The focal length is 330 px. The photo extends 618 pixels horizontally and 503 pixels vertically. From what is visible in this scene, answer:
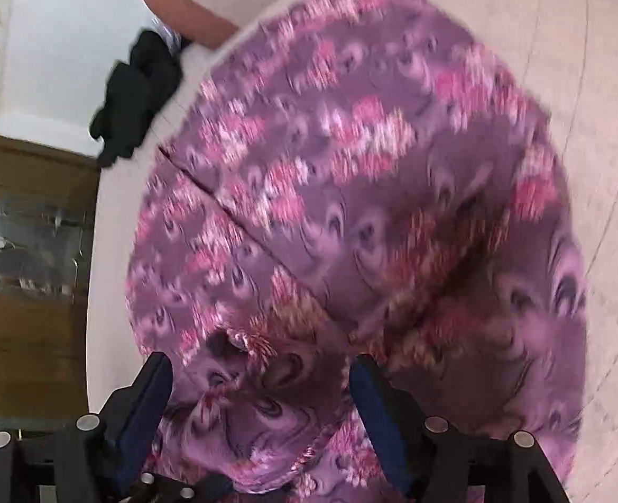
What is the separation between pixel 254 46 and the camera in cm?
27.4

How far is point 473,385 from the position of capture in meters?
0.116

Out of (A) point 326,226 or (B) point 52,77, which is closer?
(A) point 326,226

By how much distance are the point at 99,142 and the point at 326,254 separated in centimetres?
120.6

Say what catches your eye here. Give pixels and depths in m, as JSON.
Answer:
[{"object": "black garment", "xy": [136, 92], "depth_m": 0.449}]

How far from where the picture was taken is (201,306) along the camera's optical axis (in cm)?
26.4

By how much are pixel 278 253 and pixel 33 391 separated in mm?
1129

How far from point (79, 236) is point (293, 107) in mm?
1070

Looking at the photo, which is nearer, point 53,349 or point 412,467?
point 412,467

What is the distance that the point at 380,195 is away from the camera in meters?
0.175

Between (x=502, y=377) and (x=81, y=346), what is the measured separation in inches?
47.16

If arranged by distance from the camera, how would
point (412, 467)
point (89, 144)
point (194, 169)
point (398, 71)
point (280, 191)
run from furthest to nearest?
point (89, 144), point (194, 169), point (280, 191), point (398, 71), point (412, 467)

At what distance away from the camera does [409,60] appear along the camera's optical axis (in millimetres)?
163

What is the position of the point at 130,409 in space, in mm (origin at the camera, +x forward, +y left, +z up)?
(70, 47, -42)

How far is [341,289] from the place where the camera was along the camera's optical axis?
18.3cm

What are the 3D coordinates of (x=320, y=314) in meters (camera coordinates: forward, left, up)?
(0.186, -0.007, -0.036)

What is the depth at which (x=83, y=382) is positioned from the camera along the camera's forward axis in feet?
2.890

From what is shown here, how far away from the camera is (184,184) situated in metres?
0.303
